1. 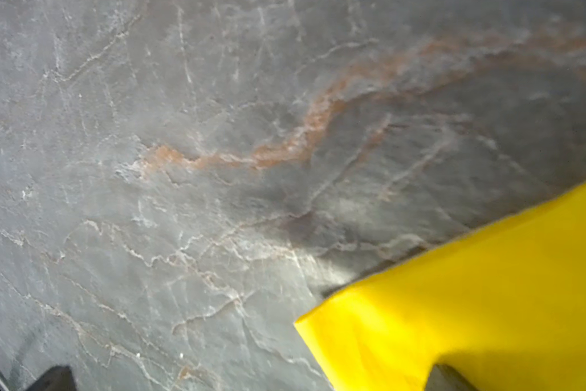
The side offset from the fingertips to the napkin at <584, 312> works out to 0.06 metres right.
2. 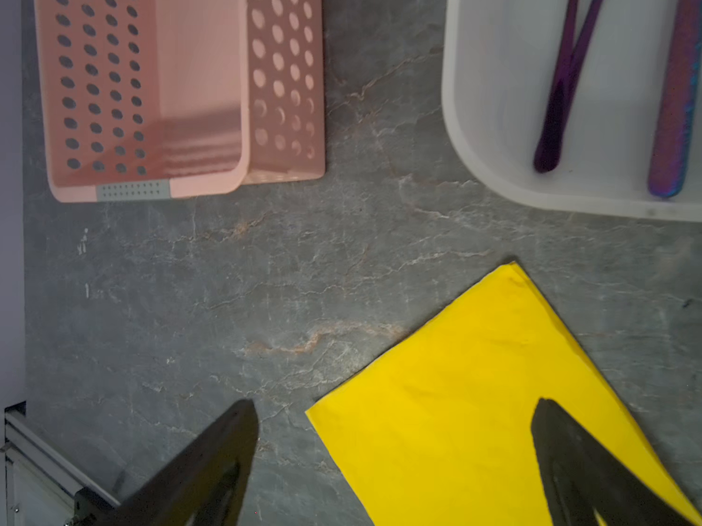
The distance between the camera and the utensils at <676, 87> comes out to 0.15 metres.
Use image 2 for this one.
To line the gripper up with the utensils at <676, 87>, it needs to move 0.13 metres right.
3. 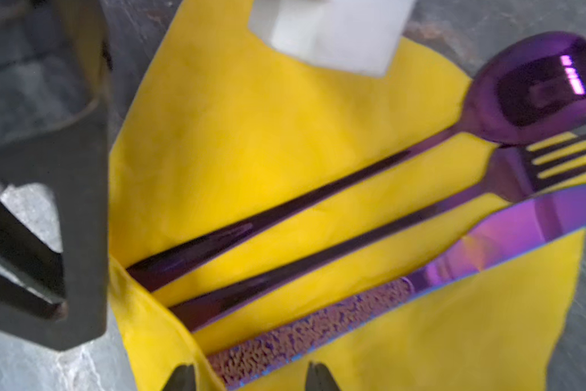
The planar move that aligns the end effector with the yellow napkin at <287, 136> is 0.02 metres right and 0.03 metres up.
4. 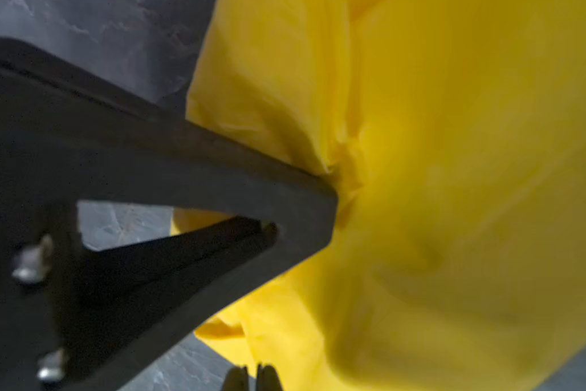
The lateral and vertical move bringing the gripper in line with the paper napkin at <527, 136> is 0.05 metres right and 0.06 metres up.
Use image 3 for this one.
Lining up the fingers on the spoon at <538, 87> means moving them 0.12 metres right and 0.04 metres up.
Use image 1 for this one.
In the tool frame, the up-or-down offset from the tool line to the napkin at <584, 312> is 0.03 metres up.
